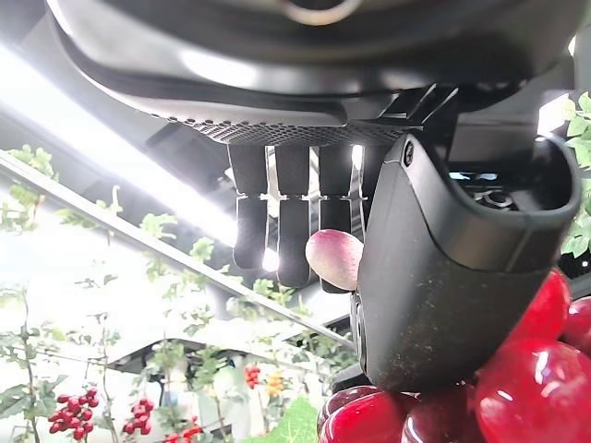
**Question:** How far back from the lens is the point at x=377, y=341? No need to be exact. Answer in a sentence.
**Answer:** Along the camera's viewing axis, the point at x=377, y=341 is 7cm out.

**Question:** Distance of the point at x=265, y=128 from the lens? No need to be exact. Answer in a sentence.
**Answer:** The photo places the point at x=265, y=128 at a depth of 8cm.

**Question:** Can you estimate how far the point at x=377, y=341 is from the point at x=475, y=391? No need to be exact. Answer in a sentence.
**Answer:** The straight-line distance between the point at x=475, y=391 and the point at x=377, y=341 is 3cm.

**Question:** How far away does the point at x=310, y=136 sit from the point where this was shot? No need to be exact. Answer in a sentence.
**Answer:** The range from the camera to the point at x=310, y=136 is 9cm.

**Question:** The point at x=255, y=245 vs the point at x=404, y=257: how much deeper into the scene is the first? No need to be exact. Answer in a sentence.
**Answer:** In this image, the point at x=255, y=245 is behind the point at x=404, y=257 by roughly 10cm.

